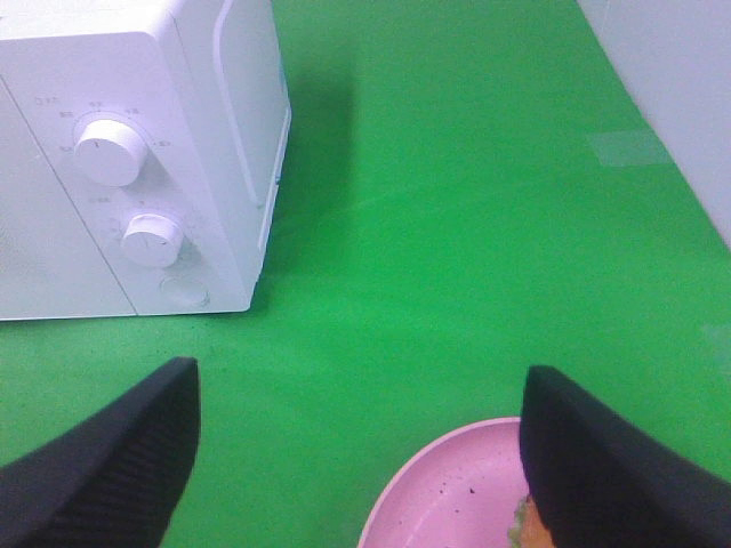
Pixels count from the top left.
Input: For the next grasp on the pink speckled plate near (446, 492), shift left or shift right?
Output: right
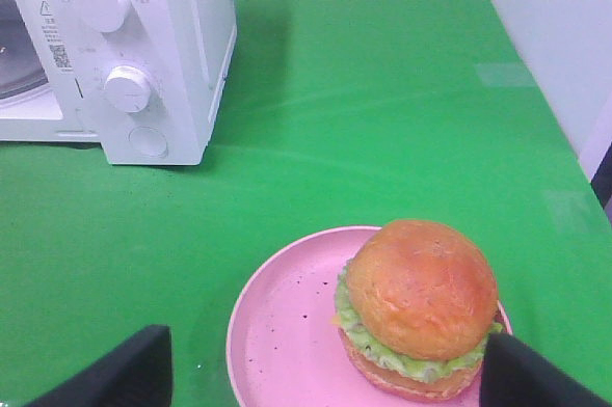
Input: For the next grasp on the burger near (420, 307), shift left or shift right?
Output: right
